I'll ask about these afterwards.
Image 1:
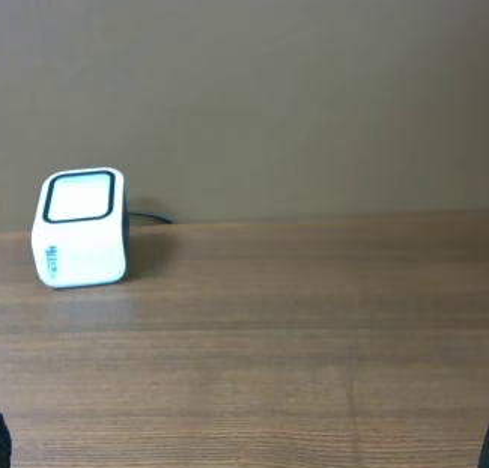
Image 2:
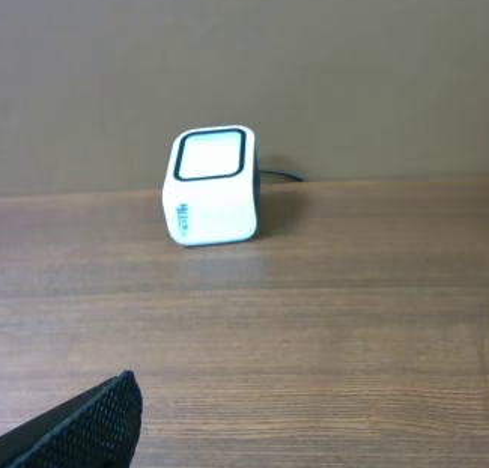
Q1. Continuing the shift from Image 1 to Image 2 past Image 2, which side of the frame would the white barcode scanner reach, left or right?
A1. right

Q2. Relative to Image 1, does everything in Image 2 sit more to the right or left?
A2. right

